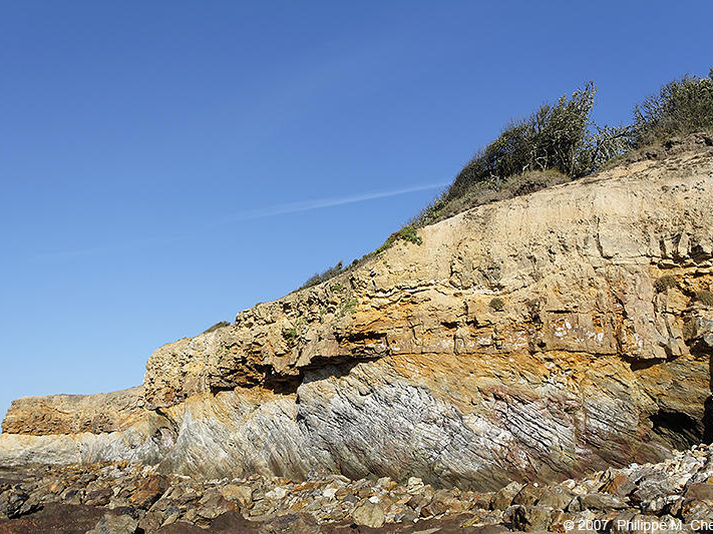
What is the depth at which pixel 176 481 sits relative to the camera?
65.2 feet

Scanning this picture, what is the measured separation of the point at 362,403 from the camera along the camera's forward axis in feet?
49.0

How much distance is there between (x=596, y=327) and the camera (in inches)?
492

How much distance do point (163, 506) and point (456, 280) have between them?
36.0ft

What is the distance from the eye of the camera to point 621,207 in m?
13.4

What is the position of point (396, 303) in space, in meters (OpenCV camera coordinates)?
(1.15, 1.05, 15.16)

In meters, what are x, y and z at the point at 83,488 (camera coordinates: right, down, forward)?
(-10.62, 8.63, 20.03)

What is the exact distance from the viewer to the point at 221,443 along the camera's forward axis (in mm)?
19191

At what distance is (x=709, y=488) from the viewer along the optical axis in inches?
332

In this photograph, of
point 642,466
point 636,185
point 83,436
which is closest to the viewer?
point 642,466

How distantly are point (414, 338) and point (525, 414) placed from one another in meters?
3.39

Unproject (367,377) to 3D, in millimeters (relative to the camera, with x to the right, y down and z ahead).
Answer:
(305, 3129, 14845)

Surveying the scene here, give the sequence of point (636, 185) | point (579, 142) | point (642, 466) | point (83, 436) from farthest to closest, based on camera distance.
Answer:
1. point (83, 436)
2. point (579, 142)
3. point (636, 185)
4. point (642, 466)

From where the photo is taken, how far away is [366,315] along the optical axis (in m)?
15.2

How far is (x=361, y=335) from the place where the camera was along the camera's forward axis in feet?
49.2

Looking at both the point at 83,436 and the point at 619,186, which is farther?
the point at 83,436

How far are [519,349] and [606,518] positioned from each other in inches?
181

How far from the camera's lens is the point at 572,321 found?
12.7 meters

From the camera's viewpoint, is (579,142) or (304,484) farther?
(579,142)

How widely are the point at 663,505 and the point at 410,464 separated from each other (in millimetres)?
6646

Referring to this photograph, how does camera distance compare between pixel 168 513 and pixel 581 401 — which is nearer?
pixel 581 401

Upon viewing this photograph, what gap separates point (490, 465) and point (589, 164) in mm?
12150

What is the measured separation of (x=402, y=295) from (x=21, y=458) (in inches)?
1047
